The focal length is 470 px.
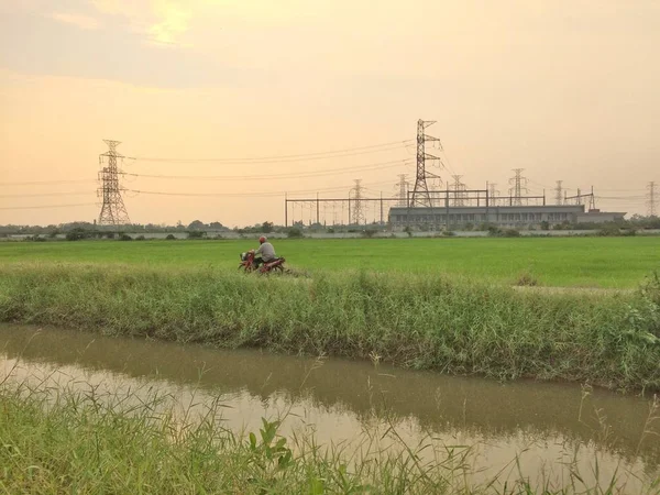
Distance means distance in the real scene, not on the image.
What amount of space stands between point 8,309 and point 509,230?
2307 inches

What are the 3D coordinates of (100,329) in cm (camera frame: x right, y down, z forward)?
(-583, 208, 1189)

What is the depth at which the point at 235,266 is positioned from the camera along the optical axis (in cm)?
1833

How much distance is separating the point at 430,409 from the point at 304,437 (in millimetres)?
2972

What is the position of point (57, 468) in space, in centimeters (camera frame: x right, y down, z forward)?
(-201, 163, 346)

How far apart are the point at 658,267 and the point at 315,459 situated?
1919 cm

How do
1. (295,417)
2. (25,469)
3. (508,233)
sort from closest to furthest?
(25,469)
(295,417)
(508,233)

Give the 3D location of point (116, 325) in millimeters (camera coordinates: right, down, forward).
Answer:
(-5357, 1942, 11711)

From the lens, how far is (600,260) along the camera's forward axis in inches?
886

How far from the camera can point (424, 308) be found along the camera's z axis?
31.1ft

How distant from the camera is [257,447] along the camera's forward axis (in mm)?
3805

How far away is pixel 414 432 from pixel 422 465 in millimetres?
1549

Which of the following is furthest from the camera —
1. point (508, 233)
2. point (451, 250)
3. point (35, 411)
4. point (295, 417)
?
point (508, 233)

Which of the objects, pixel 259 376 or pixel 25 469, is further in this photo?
pixel 259 376

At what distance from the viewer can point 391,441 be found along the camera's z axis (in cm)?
554

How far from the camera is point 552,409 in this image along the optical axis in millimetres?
6898

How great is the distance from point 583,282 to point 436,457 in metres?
11.0

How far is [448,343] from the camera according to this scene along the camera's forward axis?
8.78 meters

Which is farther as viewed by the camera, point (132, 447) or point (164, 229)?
point (164, 229)

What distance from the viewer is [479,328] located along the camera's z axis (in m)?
8.71

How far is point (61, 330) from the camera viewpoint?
40.2ft

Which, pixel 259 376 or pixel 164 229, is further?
pixel 164 229

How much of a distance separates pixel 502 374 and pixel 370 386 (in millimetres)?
2415
